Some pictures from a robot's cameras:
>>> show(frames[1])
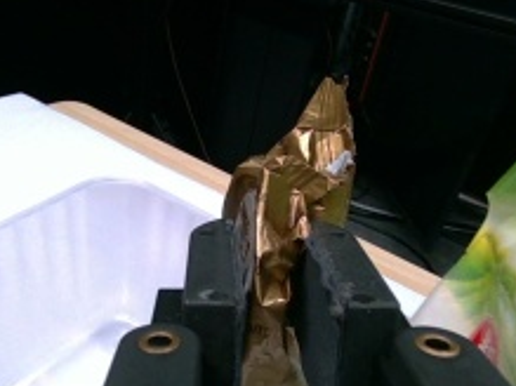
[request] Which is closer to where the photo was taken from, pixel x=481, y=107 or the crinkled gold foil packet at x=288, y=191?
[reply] crinkled gold foil packet at x=288, y=191
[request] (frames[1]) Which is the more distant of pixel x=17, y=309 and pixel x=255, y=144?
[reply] pixel x=255, y=144
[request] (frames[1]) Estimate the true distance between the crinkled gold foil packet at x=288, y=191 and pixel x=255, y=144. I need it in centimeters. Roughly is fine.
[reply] 137
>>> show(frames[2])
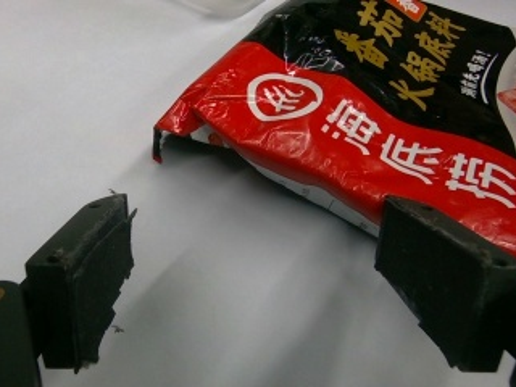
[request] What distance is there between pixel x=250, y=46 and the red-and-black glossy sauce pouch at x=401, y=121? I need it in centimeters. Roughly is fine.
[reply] 6
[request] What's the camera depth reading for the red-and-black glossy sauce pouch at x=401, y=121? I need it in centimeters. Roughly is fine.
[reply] 13
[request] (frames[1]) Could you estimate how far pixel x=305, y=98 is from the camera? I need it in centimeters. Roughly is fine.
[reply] 135
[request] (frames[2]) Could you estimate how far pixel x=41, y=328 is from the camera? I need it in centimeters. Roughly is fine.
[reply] 6
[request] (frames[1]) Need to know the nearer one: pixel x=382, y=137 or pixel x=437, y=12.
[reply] pixel x=437, y=12
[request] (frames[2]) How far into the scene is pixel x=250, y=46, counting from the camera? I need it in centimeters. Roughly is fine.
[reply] 14
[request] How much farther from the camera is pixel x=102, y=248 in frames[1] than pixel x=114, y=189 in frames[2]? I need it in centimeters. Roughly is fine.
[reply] 13
